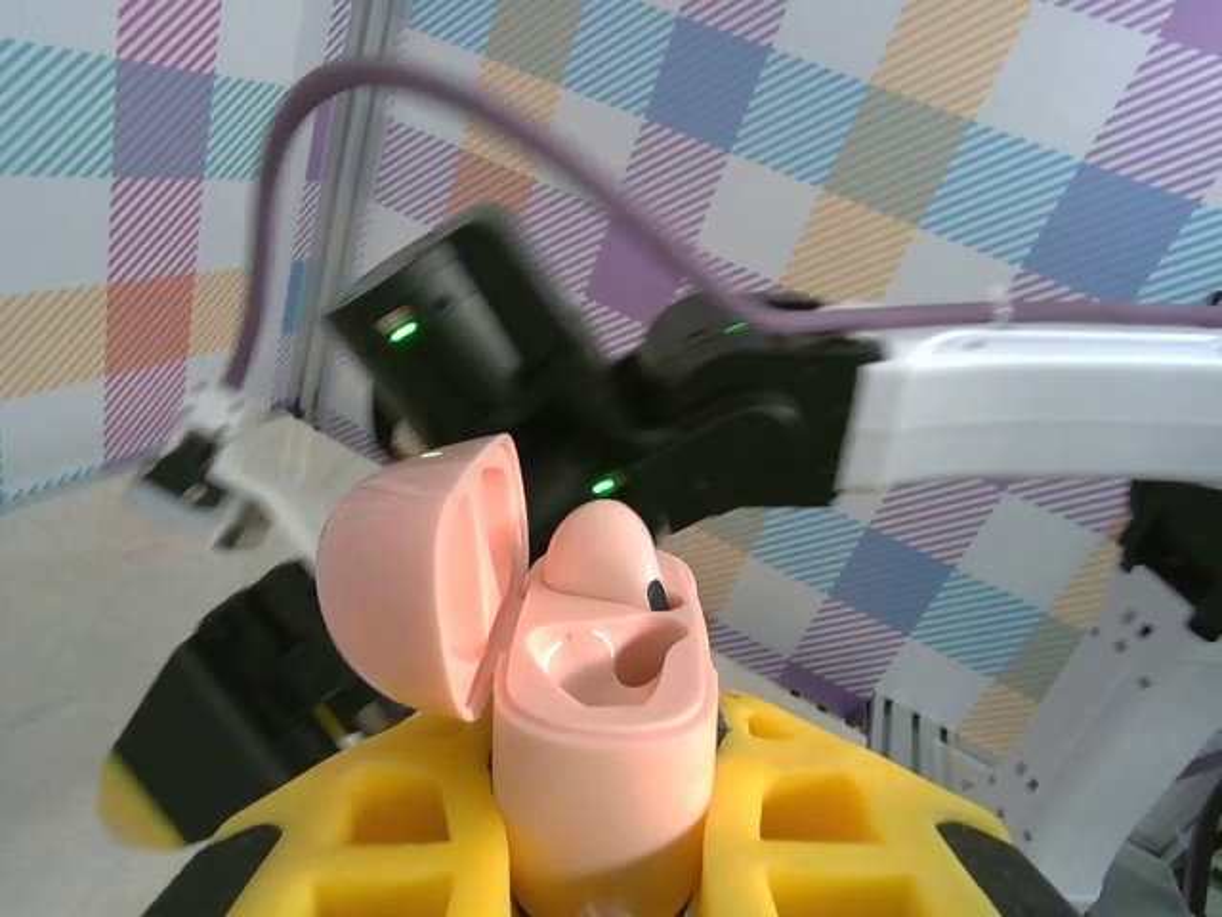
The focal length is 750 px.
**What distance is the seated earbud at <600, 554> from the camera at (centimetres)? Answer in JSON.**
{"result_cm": 8.3}

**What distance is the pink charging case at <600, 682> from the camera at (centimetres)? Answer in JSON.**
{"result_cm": 7.4}

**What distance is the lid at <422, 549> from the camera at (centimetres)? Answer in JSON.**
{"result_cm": 6.8}

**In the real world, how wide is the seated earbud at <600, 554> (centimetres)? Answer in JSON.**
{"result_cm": 1.2}

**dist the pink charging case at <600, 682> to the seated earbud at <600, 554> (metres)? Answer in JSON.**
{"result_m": 0.015}

